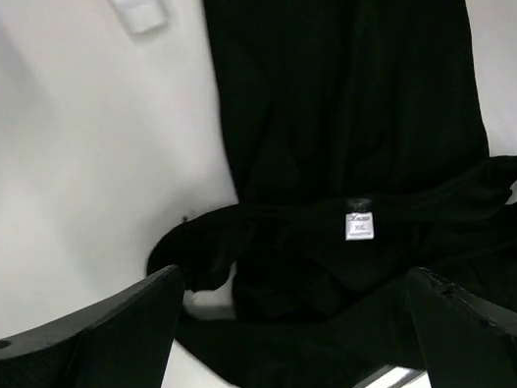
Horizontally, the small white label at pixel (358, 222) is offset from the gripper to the right.
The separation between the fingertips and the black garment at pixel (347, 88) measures 17.3 centimetres.
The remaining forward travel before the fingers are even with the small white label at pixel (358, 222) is 9.7 centimetres.
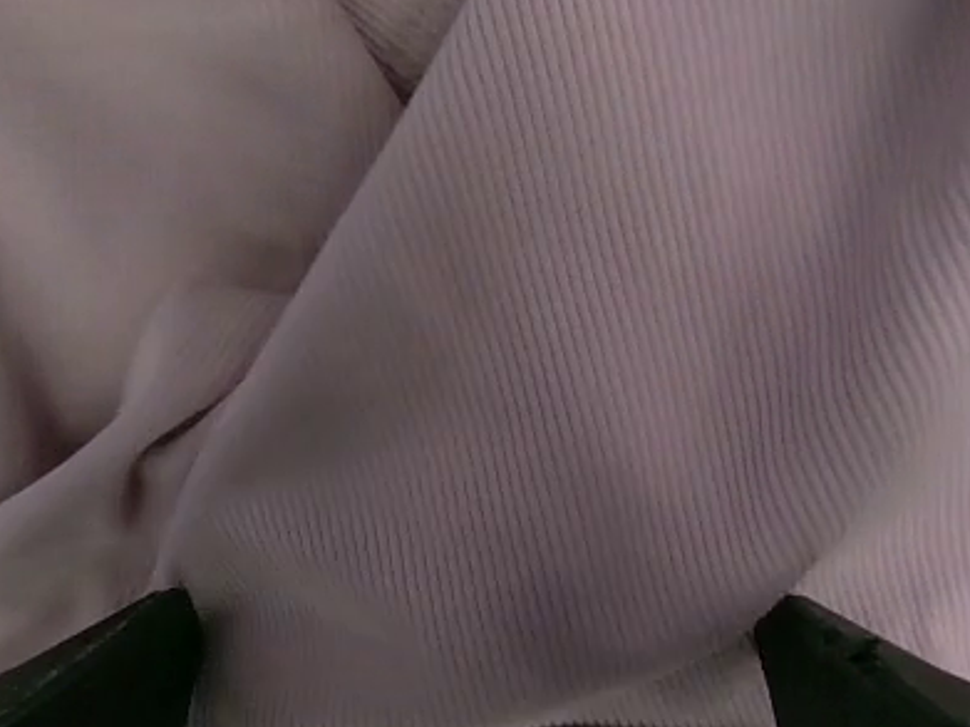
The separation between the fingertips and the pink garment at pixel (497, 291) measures 5.2 centimetres.
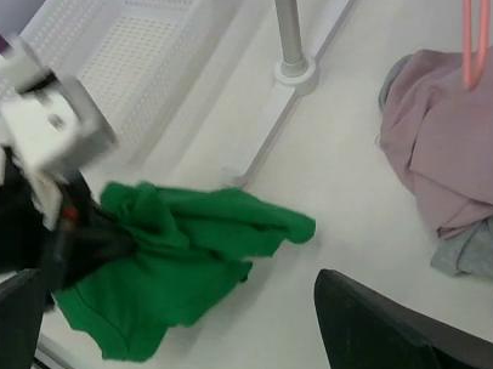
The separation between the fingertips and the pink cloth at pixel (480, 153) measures 41.2 centimetres.
